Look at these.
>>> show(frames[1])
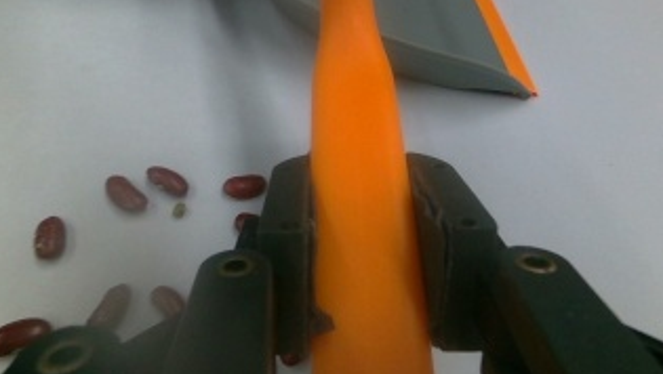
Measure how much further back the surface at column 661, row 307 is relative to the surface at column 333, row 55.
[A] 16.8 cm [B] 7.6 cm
B
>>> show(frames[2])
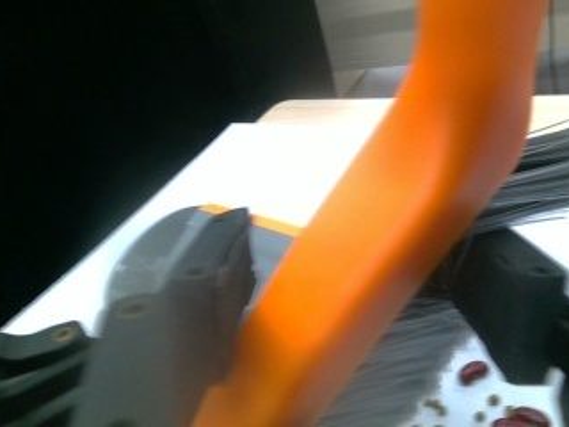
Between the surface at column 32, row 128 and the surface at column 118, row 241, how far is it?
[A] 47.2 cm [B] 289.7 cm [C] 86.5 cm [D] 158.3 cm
A
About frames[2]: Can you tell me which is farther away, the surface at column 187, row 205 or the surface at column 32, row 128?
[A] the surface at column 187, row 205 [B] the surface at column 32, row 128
B
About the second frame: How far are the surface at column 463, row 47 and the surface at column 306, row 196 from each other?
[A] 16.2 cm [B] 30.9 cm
B
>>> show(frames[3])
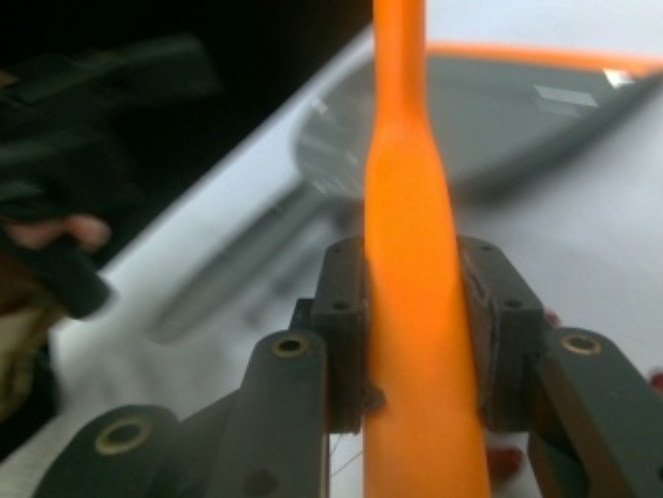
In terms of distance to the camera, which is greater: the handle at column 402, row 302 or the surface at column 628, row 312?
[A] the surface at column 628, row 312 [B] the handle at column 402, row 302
A
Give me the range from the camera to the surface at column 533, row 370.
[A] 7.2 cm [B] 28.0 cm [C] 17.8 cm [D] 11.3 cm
A
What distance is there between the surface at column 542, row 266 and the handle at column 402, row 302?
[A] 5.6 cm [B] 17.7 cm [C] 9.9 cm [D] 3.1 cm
C
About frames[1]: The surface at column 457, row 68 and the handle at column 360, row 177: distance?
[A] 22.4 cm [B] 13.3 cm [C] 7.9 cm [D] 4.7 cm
B
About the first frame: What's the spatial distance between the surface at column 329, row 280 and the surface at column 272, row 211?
1.6 cm
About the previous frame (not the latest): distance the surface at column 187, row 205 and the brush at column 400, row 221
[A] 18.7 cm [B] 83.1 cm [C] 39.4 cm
C
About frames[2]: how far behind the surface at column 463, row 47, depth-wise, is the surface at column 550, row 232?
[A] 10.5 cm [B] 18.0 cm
B
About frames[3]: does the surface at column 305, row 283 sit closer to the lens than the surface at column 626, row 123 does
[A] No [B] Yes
A
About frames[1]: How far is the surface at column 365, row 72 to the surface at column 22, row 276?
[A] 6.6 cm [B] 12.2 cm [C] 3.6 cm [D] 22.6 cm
B
